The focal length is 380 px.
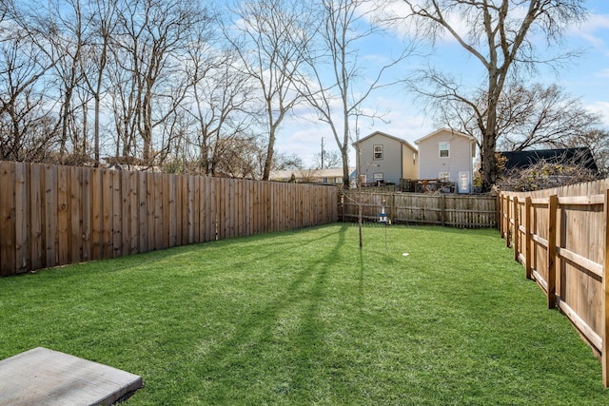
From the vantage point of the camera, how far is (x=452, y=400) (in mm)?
2020

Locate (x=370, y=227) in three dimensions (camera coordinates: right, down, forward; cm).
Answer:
(217, 81, 1231)

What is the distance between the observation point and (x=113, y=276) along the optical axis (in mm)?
4777

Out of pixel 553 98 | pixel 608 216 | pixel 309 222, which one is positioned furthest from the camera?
pixel 553 98

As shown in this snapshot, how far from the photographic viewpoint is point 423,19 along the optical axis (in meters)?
16.5

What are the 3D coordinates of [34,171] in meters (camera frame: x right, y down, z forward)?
(-3.60, -0.42, 5.01)

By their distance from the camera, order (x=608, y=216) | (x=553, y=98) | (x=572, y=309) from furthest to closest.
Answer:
(x=553, y=98), (x=572, y=309), (x=608, y=216)

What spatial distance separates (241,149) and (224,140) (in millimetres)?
1278

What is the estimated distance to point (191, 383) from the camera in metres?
2.17

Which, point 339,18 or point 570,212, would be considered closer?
point 570,212

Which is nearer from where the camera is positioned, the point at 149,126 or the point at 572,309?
the point at 572,309

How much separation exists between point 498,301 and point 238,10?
57.4 feet

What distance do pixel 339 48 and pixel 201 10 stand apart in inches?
268

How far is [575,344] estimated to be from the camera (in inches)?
109

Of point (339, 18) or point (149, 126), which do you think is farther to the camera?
point (339, 18)

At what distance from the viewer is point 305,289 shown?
427 centimetres

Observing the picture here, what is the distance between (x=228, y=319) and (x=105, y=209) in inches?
153

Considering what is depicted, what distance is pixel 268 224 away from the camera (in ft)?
35.0

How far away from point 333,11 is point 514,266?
1565 cm

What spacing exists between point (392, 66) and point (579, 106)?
1218 centimetres

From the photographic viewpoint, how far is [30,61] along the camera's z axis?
9.25 metres

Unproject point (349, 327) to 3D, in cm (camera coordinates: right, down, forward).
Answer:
(37, 103, 310)

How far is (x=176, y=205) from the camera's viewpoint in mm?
7512
